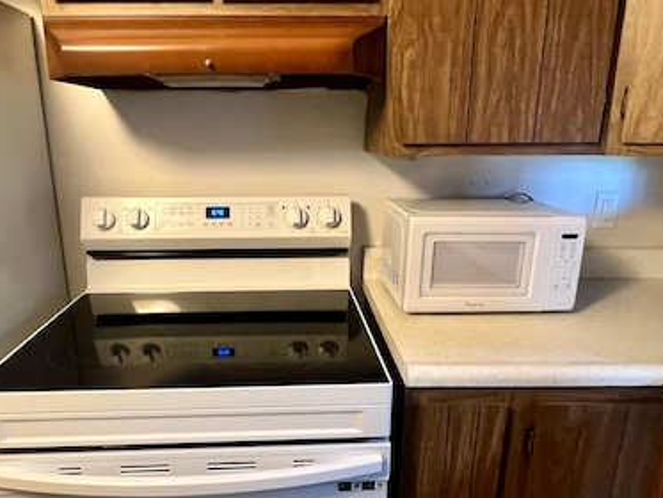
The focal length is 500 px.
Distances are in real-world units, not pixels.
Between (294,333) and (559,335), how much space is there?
2.06 feet

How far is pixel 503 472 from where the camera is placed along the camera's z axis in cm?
110

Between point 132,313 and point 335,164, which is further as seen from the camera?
point 335,164

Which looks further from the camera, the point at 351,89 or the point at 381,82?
the point at 351,89

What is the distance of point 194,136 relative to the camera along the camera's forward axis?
5.00 ft

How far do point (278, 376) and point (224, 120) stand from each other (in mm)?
861

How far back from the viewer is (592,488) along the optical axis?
1.12m

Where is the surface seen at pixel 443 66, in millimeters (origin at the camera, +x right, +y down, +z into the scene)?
(254, -417, 1172)

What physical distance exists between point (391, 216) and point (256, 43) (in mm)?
592

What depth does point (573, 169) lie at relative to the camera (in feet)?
5.35

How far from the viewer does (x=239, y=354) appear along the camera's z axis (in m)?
1.11

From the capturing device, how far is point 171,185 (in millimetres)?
1551

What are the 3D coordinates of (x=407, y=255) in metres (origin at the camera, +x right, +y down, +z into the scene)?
(0.19, 0.02, 1.25)

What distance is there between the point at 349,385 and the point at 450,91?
709 millimetres

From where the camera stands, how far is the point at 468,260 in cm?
128

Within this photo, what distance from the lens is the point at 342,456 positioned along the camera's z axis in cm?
98

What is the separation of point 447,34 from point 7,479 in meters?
1.28

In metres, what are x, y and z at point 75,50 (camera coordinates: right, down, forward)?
(-0.54, -0.42, 1.04)

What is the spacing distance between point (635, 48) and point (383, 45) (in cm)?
57

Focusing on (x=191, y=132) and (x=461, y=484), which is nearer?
(x=461, y=484)

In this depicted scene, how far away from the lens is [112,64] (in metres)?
1.05

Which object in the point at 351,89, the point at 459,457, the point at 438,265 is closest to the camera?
the point at 459,457

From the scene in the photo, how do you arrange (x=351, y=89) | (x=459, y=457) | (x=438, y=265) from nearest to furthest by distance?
1. (x=459, y=457)
2. (x=438, y=265)
3. (x=351, y=89)
